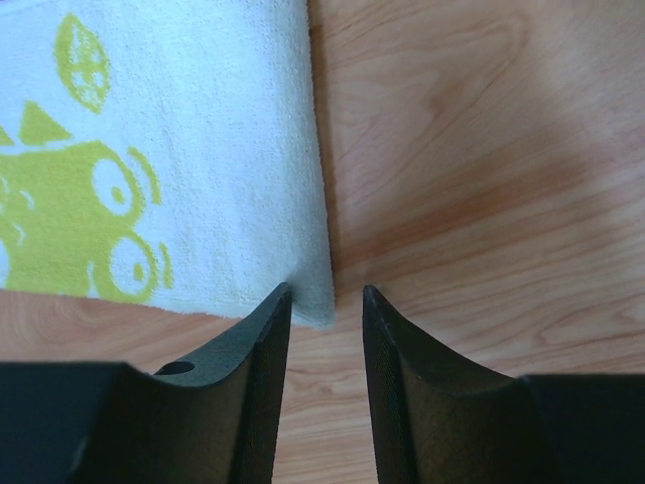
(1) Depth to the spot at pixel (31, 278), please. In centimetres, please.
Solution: 20.0 centimetres
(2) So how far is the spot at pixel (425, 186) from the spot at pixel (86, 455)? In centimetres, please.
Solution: 11.5 centimetres
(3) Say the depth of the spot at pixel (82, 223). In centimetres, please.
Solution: 17.8 centimetres
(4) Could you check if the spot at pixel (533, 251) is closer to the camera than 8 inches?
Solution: yep
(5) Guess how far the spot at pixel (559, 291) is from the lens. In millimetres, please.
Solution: 124 millimetres
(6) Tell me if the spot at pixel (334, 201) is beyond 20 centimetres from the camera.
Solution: nope
